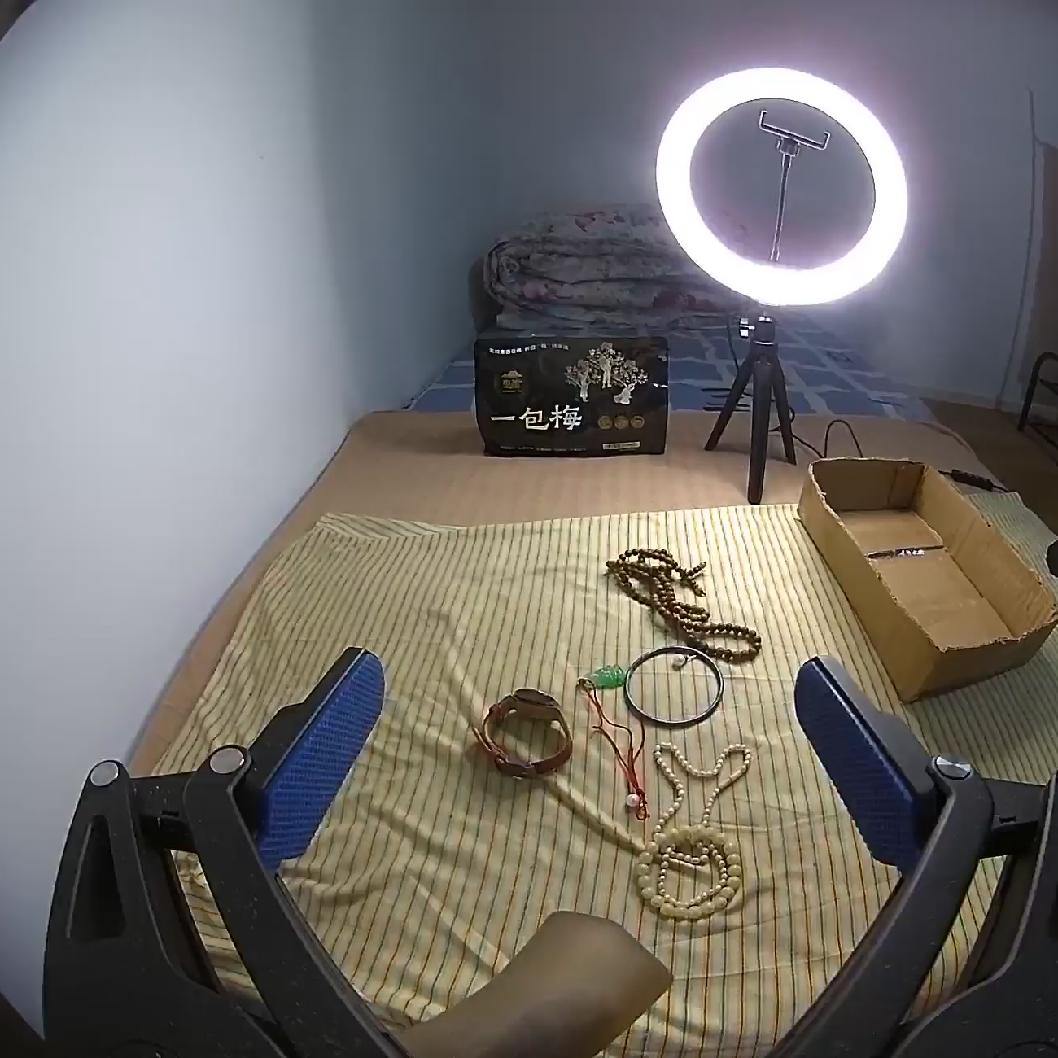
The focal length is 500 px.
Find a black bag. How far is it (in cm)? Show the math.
Pixel: (572, 396)
Opposite edges: (474, 393), (669, 393)
Size in pixels = 669 - 474 = 195 px
True size ≈ 23.9 cm
Distance = focal length × true size / size in pixels = 500 × 23.9 / 195 = 61.3 cm
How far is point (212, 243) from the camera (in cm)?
35.2
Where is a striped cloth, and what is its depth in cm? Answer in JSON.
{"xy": [388, 583], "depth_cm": 42.9}
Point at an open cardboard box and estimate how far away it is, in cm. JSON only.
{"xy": [927, 575], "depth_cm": 40.7}
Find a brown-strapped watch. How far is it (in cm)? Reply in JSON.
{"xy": [526, 730], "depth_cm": 31.6}
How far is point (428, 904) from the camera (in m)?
0.209
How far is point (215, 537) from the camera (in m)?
0.414
